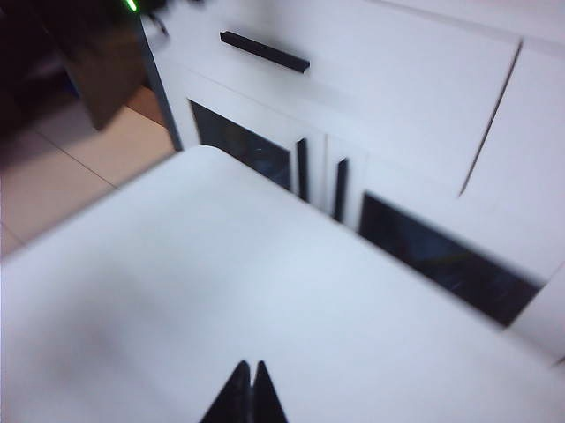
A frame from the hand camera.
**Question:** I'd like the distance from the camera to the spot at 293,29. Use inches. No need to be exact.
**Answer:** Around 19 inches.

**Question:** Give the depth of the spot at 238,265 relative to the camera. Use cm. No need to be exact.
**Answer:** Approximately 57 centimetres.

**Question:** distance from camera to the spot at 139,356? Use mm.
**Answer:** 485 millimetres from the camera.

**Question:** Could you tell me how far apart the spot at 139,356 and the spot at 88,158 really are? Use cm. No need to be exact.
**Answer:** About 165 centimetres, straight-line.

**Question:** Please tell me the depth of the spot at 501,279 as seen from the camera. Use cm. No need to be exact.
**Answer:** About 52 centimetres.

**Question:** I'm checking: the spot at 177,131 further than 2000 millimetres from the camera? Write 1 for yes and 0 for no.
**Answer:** 0

